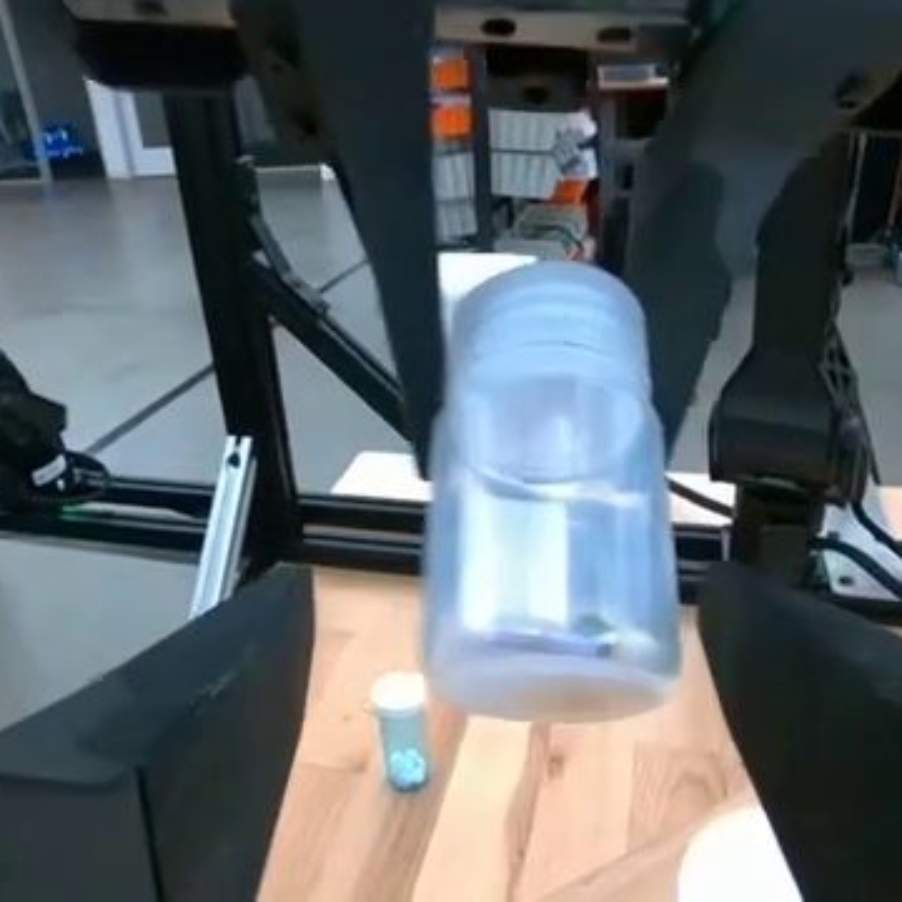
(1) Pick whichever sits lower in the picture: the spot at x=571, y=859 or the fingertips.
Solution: The spot at x=571, y=859.
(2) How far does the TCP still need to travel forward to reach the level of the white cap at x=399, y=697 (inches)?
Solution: 9.3in.
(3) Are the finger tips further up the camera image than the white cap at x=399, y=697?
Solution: Yes.
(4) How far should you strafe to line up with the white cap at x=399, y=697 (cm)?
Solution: Left by 2.4cm.
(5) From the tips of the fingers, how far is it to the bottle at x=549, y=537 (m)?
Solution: 0.012m.
